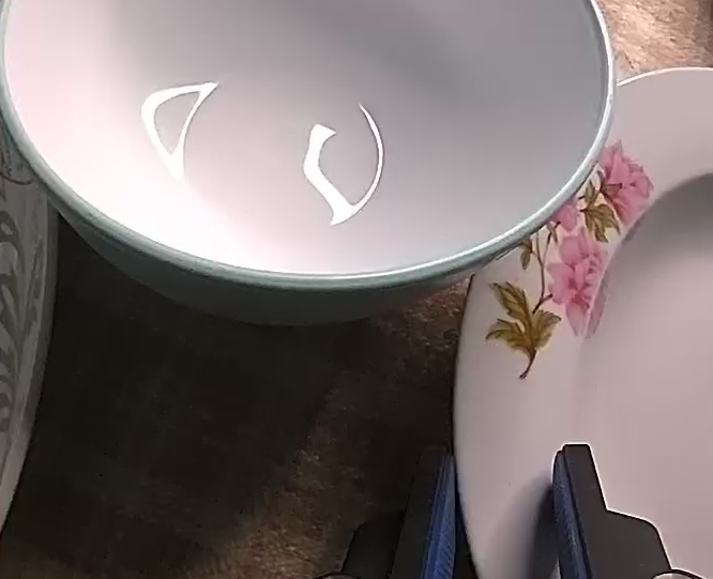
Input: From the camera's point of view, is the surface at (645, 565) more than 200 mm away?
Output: no
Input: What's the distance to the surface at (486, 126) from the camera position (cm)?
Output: 12.6
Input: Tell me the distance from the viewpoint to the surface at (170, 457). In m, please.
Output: 0.133
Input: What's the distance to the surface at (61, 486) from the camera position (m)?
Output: 0.127
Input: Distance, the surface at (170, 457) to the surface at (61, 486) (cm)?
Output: 2.6
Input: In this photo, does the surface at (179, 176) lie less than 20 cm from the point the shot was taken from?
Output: yes
